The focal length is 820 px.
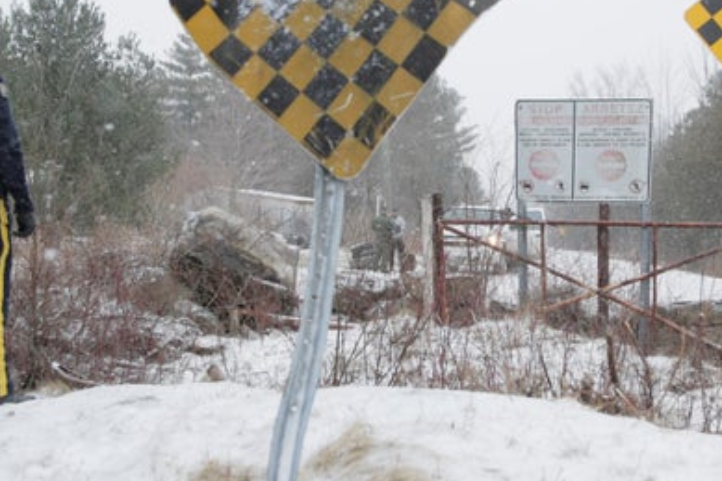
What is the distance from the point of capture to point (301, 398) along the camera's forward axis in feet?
5.90

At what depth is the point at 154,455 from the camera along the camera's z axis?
8.62 ft

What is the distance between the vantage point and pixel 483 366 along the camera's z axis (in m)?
4.57

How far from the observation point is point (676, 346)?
22.8ft

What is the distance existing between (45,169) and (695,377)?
920cm

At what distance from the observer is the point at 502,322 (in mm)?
5524

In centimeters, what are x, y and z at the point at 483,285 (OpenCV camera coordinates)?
(88, 32, 591)

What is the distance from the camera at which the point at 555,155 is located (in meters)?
9.09

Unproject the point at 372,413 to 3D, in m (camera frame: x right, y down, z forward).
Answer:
(0.04, 0.62, 2.99)

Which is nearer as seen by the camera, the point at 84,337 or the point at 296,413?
the point at 296,413

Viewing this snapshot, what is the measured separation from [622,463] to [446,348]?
2081mm

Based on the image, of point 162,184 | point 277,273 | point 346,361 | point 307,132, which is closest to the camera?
point 307,132

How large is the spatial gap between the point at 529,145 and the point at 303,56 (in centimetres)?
762

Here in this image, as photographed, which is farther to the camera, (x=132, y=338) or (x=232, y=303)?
(x=232, y=303)

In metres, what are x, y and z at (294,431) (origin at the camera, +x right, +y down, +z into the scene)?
(-0.15, 0.42, 1.81)

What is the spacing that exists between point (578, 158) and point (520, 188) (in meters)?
0.72

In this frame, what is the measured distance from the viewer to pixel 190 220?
809 centimetres

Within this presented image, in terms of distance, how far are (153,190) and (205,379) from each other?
1055 centimetres

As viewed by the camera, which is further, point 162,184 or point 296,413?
point 162,184

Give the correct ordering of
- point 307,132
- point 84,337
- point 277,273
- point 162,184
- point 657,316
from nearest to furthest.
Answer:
point 307,132
point 84,337
point 657,316
point 277,273
point 162,184

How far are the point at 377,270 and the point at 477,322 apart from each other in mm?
3921

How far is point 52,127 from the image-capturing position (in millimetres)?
12311

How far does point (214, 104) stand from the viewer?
39875 mm
